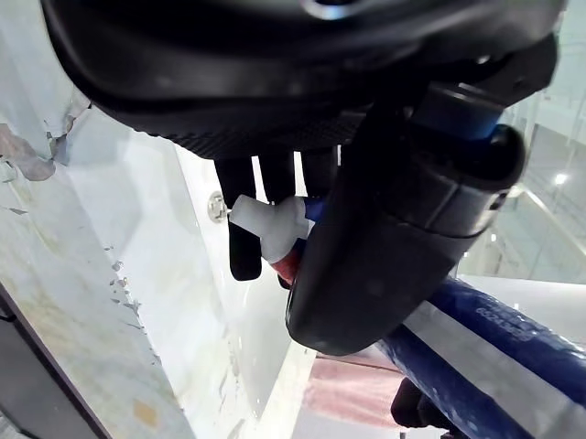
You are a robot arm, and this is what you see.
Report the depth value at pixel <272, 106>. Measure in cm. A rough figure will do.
Approx. 5 centimetres.
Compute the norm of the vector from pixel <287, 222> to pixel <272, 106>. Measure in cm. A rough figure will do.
Approx. 6 centimetres.
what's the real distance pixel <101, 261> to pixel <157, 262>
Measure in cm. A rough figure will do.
Approx. 4 centimetres.
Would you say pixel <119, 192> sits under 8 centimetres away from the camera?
Nope.
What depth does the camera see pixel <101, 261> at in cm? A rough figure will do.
Approx. 17 centimetres.
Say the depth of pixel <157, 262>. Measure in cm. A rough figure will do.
Approx. 21 centimetres.
